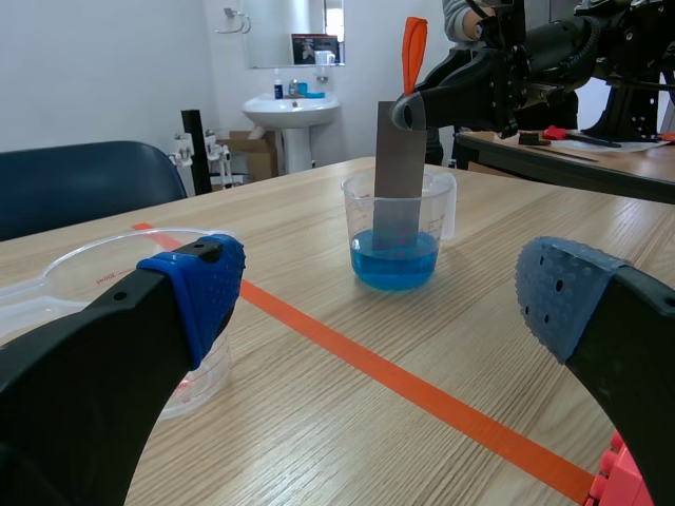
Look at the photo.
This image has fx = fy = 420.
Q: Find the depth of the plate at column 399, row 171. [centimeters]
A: Close to 37 cm.
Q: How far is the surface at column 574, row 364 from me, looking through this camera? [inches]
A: 4 in.
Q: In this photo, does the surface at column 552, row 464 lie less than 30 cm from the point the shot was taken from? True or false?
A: True
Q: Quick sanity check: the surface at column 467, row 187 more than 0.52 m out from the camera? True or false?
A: True
